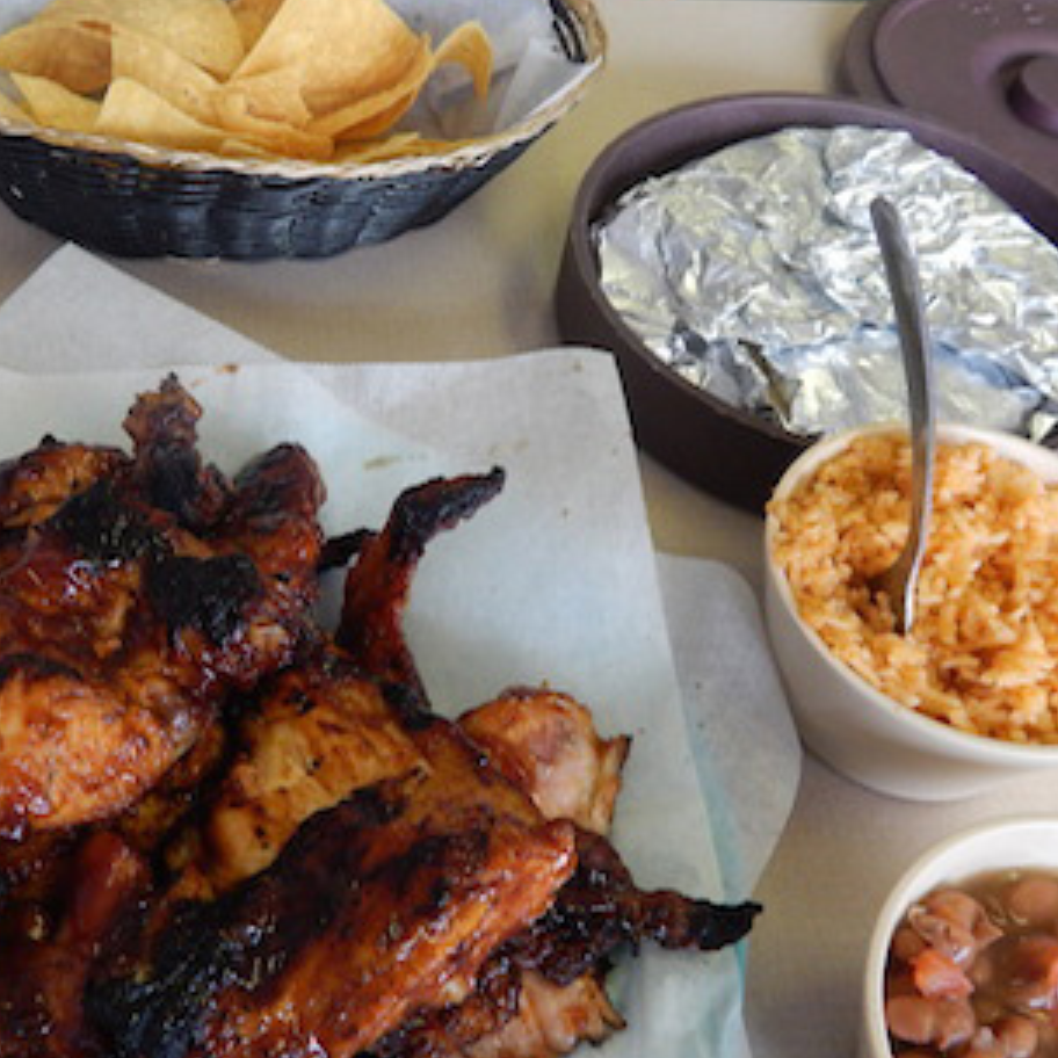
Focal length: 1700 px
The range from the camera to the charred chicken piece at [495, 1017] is 38.4 cm.
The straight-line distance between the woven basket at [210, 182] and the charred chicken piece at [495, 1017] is 26.4 cm.
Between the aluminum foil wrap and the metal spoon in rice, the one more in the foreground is the metal spoon in rice.
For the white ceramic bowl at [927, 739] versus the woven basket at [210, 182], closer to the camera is the white ceramic bowl.
